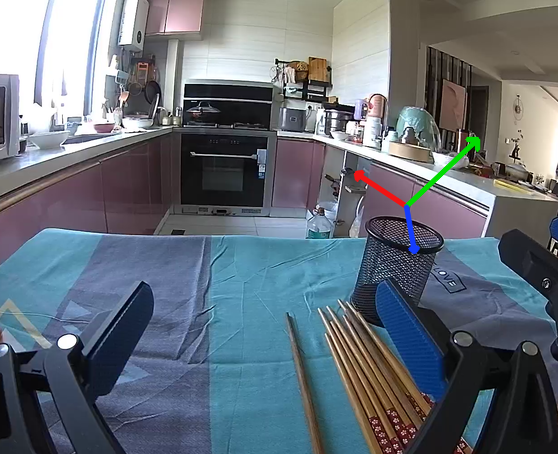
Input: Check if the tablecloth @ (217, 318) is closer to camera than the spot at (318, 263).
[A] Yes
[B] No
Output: [A] Yes
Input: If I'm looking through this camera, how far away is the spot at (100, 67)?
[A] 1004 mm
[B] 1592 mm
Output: [B] 1592 mm
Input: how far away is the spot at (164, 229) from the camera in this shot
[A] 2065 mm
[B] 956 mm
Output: [A] 2065 mm
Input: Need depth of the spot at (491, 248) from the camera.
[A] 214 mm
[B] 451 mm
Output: [B] 451 mm
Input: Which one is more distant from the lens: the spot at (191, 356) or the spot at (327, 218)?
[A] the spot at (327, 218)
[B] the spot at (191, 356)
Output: [A] the spot at (327, 218)
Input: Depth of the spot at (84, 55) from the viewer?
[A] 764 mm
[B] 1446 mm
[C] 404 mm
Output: [B] 1446 mm
